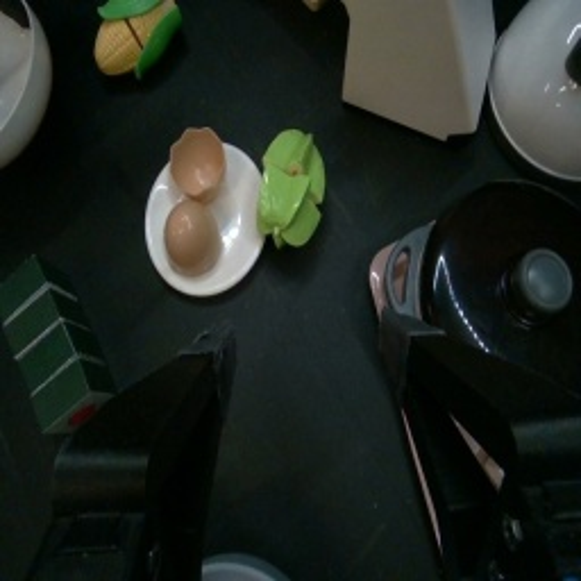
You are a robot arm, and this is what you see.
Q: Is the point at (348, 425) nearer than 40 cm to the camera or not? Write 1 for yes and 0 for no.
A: 1
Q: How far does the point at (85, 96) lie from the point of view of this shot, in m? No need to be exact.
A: 0.33 m
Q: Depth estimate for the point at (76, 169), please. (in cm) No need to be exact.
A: 31 cm
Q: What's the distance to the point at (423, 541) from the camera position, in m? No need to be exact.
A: 0.24 m
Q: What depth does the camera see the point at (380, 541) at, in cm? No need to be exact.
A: 24 cm
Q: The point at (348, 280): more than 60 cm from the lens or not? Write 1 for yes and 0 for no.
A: 0
